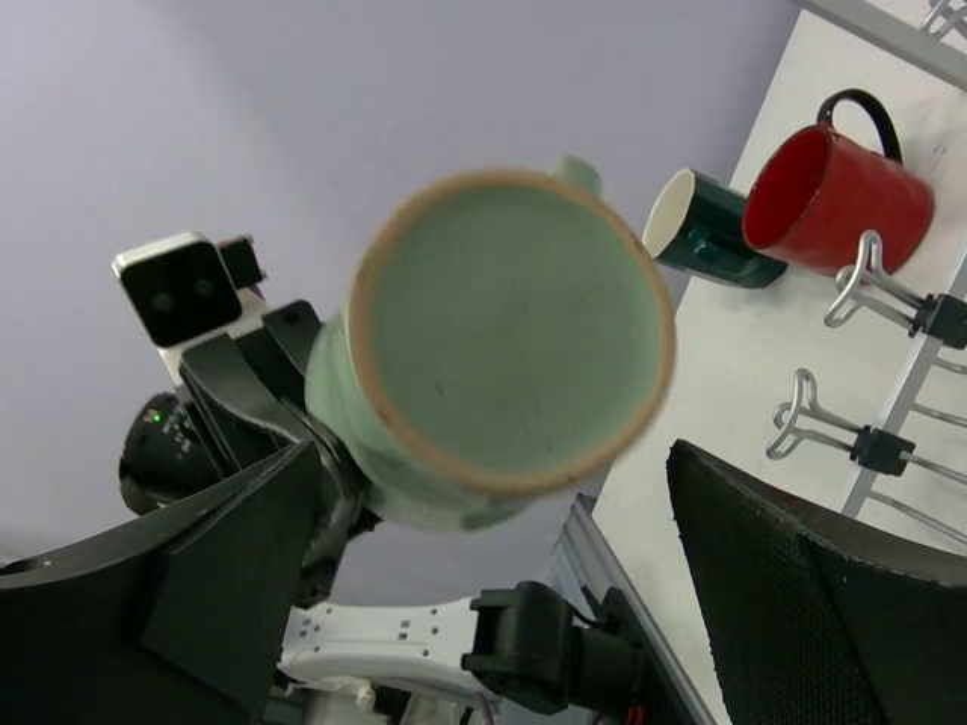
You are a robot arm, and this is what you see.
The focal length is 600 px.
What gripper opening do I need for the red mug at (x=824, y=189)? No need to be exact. About 11 cm.
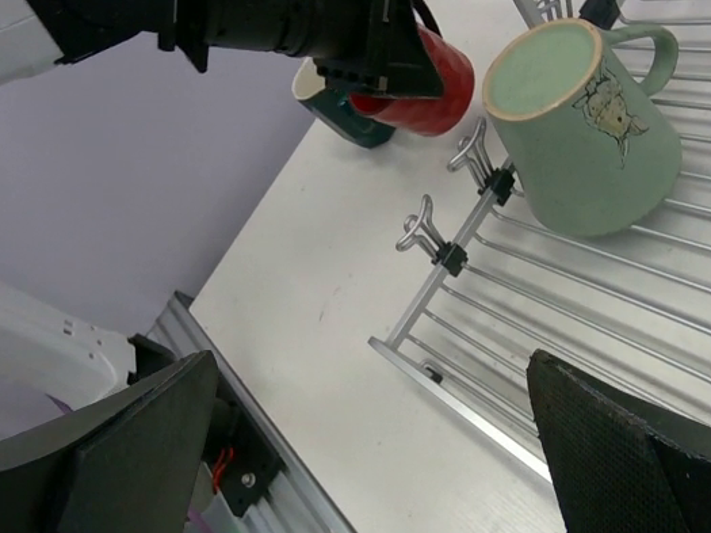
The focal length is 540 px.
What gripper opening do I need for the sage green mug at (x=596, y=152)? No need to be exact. About 11 cm.
